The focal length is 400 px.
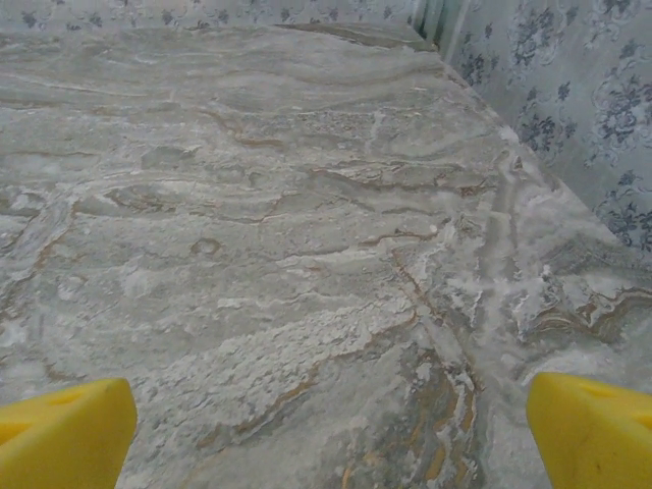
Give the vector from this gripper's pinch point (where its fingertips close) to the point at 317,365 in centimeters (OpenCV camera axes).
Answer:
(-0.6, 1.5, 7.3)

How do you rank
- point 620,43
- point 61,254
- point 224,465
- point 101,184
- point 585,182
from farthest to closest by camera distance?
1. point 585,182
2. point 620,43
3. point 101,184
4. point 61,254
5. point 224,465

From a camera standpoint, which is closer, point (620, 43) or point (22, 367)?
point (22, 367)

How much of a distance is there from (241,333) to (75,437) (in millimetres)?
100

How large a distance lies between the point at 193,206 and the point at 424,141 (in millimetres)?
161

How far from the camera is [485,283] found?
0.20 metres

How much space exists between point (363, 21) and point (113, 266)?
1.094ft

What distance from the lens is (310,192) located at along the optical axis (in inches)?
9.22

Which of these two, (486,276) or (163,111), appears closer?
(486,276)

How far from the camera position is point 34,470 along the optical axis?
0.07m

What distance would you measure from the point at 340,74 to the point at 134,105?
158 mm

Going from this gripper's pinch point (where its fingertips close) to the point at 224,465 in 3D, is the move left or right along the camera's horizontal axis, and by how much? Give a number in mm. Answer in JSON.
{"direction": "left", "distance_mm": 38}

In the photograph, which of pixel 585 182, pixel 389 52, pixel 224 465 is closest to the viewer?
pixel 224 465

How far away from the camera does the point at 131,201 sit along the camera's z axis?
21.7cm

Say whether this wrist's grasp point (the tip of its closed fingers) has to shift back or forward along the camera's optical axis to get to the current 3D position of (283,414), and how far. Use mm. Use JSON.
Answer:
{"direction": "forward", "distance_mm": 59}

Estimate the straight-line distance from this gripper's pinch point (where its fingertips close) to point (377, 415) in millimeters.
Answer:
72

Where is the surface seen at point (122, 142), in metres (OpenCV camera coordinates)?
(-0.129, -0.064, 0.248)

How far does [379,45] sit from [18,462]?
1.242 feet

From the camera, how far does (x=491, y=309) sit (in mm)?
188

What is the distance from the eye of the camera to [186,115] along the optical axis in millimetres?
273

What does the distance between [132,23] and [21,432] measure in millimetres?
367

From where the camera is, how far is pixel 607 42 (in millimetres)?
285

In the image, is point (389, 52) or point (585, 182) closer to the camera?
point (585, 182)

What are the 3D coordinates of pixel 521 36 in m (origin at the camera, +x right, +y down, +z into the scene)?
(0.174, -0.188, 0.356)

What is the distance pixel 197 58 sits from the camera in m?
0.32

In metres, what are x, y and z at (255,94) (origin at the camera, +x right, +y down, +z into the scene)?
(-0.054, -0.112, 0.296)

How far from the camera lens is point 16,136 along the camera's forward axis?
0.24m
